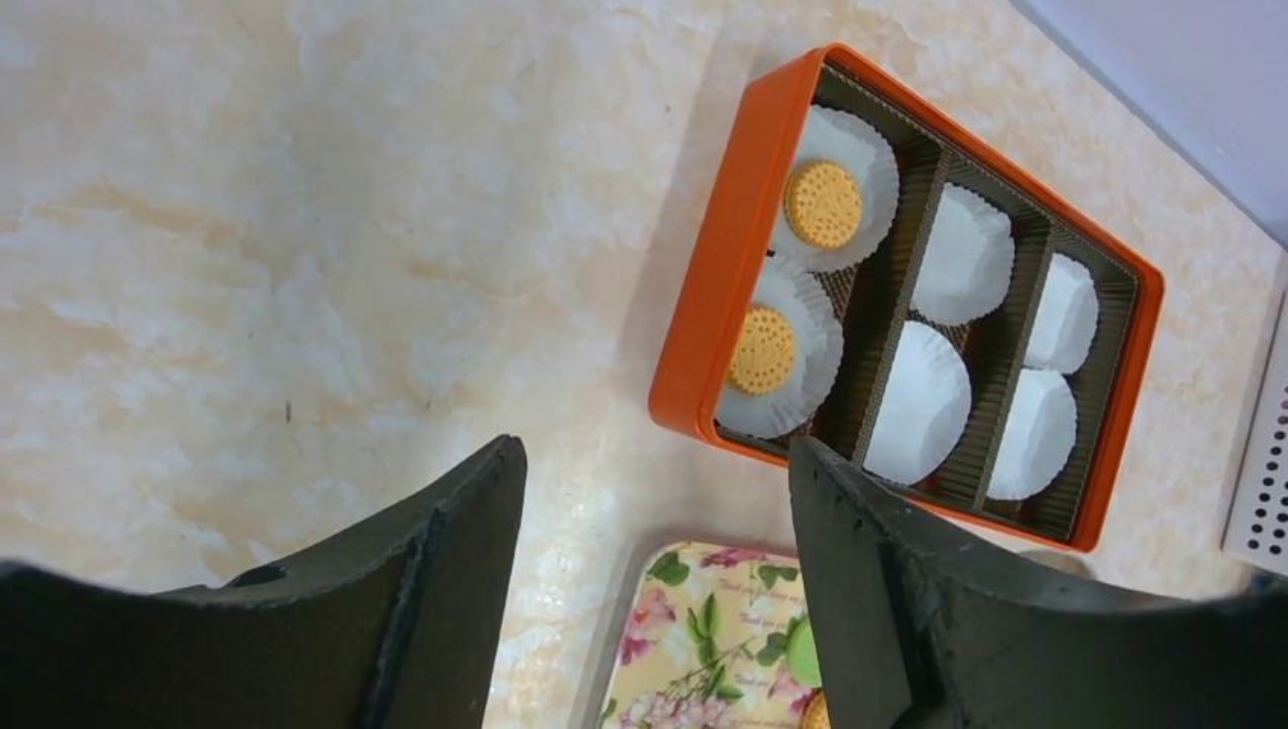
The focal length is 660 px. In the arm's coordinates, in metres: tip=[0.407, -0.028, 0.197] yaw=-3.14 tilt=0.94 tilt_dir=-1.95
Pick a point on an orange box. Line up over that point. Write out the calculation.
Orange box: at (745, 205)
Where the gripper would land: (485, 397)
Offset right in the image ~ 0.114 m
Offset up in the image ~ 0.093 m
Image right, in the arm's axes = (cos(yaw), sin(yaw)) = (cos(-3.14), sin(-3.14)) = (-1.000, -0.002)
Image up, in the arm's axes = (-sin(yaw), cos(yaw)) = (0.002, -1.000)
Move = offset right * image right + offset up * image up = 0.114 * (-1.000, -0.002) + 0.093 * (0.002, -1.000) = (-0.114, -0.093) m
New position = tip + move = (0.407, -0.028) + (-0.114, -0.093) = (0.293, -0.121) m
Distance to move = sqrt((-0.114)**2 + (-0.093)**2) = 0.147 m
Lined up before the move (within 0.02 m)? 0.147 >= 0.02, so no
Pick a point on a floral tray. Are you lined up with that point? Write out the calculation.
Floral tray: at (717, 611)
Where the gripper would land: (485, 397)
Offset right in the image ~ 0.129 m
Offset up in the image ~ -0.124 m
Image right, in the arm's axes = (cos(yaw), sin(yaw)) = (cos(-3.14), sin(-3.14)) = (-1.000, -0.002)
Image up, in the arm's axes = (-sin(yaw), cos(yaw)) = (0.002, -1.000)
Move = offset right * image right + offset up * image up = 0.129 * (-1.000, -0.002) + (-0.124) * (0.002, -1.000) = (-0.129, 0.124) m
New position = tip + move = (0.407, -0.028) + (-0.129, 0.124) = (0.278, 0.096) m
Distance to move = sqrt((-0.129)**2 + 0.124**2) = 0.179 m
Lined up (within 0.02 m)? 0.179 >= 0.02, so no
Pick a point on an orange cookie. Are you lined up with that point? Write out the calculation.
Orange cookie: at (820, 201)
Where the gripper would land: (485, 397)
Offset right in the image ~ 0.179 m
Offset up in the image ~ 0.106 m
Image right, in the arm's axes = (cos(yaw), sin(yaw)) = (cos(-3.14), sin(-3.14)) = (-1.000, -0.002)
Image up, in the arm's axes = (-sin(yaw), cos(yaw)) = (0.002, -1.000)
Move = offset right * image right + offset up * image up = 0.179 * (-1.000, -0.002) + 0.106 * (0.002, -1.000) = (-0.179, -0.106) m
New position = tip + move = (0.407, -0.028) + (-0.179, -0.106) = (0.228, -0.134) m
Distance to move = sqrt((-0.179)**2 + (-0.106)**2) = 0.208 m
Lined up (within 0.02 m)? 0.208 >= 0.02, so no
